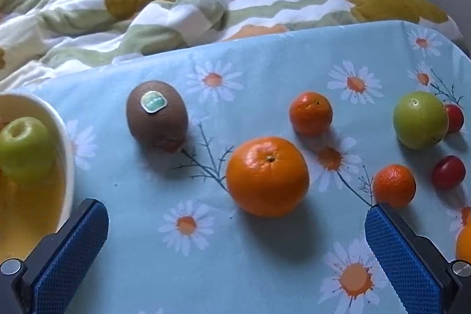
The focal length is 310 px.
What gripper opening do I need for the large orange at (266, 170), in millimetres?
55 millimetres.

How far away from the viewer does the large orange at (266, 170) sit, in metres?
0.191 metres.

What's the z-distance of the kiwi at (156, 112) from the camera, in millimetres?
224 millimetres.

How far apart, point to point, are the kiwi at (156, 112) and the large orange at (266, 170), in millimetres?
93 millimetres.

